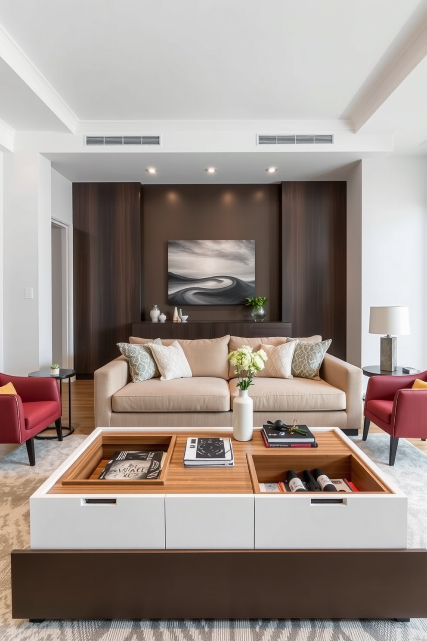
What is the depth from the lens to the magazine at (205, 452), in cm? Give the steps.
Edges: (184, 452), (233, 452)
Real span across the line of sight ~ 23.0 cm
Span in pixels = 233 - 184 = 49 px
Focal length ~ 380 px
Distance = focal length * real span / span in pixels = 380 * 23.0 / 49 = 178.4 cm
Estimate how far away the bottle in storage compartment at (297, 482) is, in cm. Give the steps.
Edges: (289, 470), (300, 492)
Real span across the line of sight ~ 10.2 cm
Span in pixels = sqrt((300 - 289)**2 + (492 - 470)**2) = 25 px
Distance = focal length * real span / span in pixels = 380 * 10.2 / 25 = 155.0 cm
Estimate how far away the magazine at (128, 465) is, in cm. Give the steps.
Edges: (98, 477), (165, 453)
Real span across the line of sight ~ 32.5 cm
Span in pixels = sqrt((165 - 98)**2 + (477 - 453)**2) = 71 px
Distance = focal length * real span / span in pixels = 380 * 32.5 / 71 = 173.9 cm
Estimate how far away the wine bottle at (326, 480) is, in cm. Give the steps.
Edges: (315, 468), (330, 492)
Real span across the line of sight ~ 12.1 cm
Span in pixels = sqrt((330 - 315)**2 + (492 - 468)**2) = 28 px
Distance = focal length * real span / span in pixels = 380 * 12.1 / 28 = 164.2 cm
